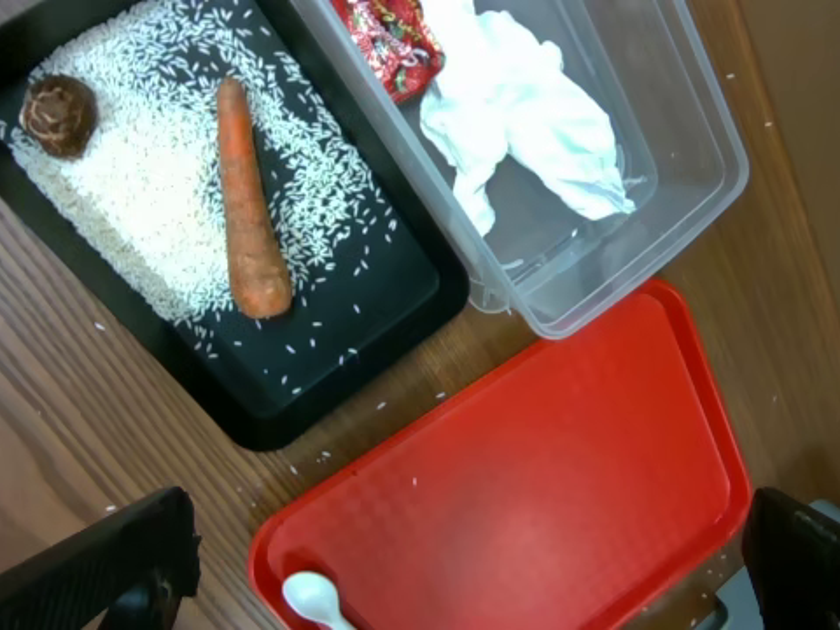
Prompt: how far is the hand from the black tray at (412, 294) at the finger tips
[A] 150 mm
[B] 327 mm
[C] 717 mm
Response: [B]

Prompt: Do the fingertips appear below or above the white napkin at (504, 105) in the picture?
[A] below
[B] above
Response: [A]

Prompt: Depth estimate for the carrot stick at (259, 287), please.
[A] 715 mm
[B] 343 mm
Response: [B]

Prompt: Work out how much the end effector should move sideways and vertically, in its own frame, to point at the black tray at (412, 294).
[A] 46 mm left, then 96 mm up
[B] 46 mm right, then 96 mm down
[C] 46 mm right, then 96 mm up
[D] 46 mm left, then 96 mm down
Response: [D]

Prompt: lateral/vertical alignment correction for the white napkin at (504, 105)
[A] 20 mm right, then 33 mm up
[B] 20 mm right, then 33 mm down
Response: [A]

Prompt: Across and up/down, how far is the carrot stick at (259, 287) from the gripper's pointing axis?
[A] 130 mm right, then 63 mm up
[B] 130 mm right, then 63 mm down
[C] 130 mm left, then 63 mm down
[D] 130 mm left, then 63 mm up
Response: [C]

